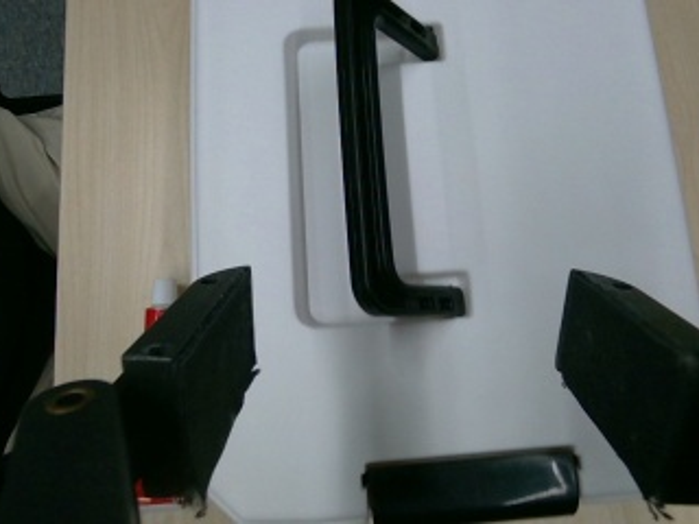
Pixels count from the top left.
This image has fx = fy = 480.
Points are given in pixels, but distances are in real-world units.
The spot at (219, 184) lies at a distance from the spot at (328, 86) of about 0.055m.
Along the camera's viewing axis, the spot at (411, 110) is 0.173m out.
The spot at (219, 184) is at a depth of 0.166m.
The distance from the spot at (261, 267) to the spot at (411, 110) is 0.079m.
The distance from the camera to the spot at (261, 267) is 0.162m.
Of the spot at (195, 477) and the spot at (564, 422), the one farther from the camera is the spot at (564, 422).
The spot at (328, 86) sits 0.177m from the camera.
